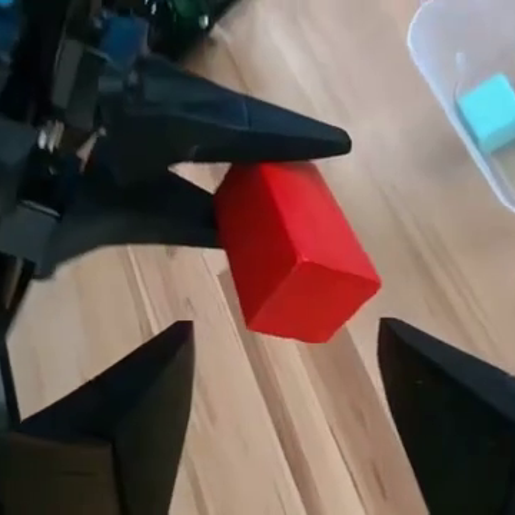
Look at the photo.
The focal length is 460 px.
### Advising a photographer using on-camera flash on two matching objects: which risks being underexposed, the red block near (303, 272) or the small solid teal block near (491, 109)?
The small solid teal block.

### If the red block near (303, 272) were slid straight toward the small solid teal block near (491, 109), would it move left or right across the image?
Right.

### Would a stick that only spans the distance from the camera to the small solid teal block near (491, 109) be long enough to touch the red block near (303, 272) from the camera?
Yes.

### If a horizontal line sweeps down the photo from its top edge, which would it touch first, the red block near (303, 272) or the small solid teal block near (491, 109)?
The small solid teal block.

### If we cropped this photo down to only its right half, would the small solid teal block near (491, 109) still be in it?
Yes.

